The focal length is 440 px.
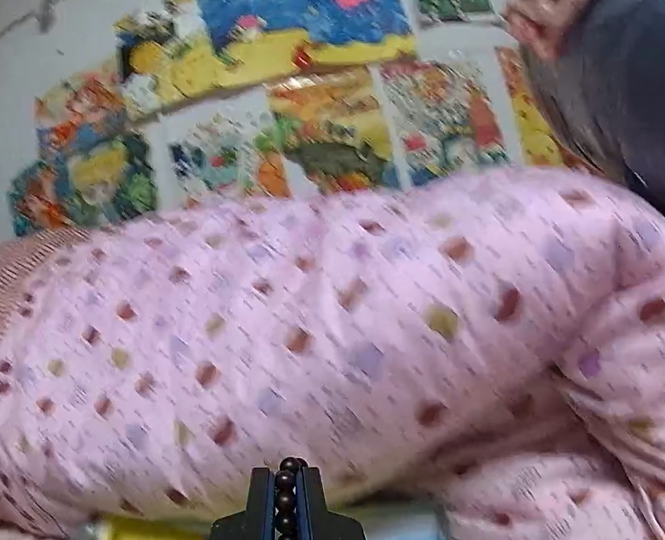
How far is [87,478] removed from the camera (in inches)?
10.97

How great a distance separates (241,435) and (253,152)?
834mm

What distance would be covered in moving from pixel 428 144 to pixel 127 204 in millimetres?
738

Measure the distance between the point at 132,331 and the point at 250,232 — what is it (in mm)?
141

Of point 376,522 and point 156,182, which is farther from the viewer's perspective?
point 156,182

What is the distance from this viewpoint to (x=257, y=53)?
0.96m

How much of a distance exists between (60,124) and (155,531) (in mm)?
1103

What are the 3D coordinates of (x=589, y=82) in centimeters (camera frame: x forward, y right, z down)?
(34.5, 25.1, -19.9)

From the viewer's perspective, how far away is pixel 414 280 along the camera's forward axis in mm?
246

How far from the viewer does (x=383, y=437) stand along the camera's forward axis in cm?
23.9

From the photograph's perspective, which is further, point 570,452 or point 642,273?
point 570,452

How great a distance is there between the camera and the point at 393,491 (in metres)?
0.31

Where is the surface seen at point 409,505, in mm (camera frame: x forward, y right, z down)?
(296, 64, 177)

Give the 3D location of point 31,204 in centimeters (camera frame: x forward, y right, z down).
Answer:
(100.4, -82.4, -23.3)

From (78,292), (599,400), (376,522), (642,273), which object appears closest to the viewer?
(642,273)

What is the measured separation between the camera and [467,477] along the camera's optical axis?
0.29 m

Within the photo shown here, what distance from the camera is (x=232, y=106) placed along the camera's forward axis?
0.98m

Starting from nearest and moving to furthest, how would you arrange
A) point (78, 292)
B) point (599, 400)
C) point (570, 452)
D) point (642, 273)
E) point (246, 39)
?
point (642, 273), point (599, 400), point (570, 452), point (78, 292), point (246, 39)

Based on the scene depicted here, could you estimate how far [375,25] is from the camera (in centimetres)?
95.5

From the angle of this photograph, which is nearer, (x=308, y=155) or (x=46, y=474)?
(x=46, y=474)

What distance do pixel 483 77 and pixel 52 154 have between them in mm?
1126

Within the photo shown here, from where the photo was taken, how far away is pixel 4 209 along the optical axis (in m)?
1.01
